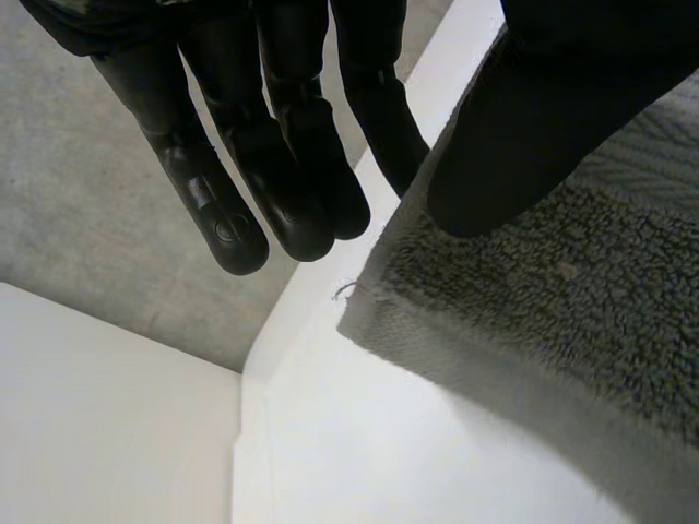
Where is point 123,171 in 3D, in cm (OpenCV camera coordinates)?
(-27.6, -11.4, 51.8)

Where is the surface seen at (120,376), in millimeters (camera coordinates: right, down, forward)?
(-262, 126, 486)

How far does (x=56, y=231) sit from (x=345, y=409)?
0.447 meters

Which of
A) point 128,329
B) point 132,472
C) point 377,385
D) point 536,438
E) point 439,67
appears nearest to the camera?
point 536,438

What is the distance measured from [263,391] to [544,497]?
1.212 feet

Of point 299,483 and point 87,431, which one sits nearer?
point 299,483

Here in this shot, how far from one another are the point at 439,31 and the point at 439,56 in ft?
0.238

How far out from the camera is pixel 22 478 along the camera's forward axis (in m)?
0.333

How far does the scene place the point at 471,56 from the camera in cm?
39.0

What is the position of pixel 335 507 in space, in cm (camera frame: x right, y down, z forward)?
(-0.9, 14.2, 25.1)

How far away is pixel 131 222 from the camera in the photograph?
53.8 centimetres

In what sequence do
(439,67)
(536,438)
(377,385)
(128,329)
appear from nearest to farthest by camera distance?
(536,438) < (377,385) < (439,67) < (128,329)

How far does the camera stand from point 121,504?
352mm

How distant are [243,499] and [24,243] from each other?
0.406 meters

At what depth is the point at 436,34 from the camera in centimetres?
53.5

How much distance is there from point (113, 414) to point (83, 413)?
0.087 feet

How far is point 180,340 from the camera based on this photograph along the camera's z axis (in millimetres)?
597

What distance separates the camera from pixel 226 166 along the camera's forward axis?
1.787ft

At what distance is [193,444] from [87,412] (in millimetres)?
108

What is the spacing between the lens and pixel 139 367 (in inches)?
20.25

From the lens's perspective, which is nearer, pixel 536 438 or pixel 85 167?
pixel 536 438

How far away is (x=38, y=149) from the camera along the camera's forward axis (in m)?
0.490

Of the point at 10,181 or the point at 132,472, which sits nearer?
the point at 132,472
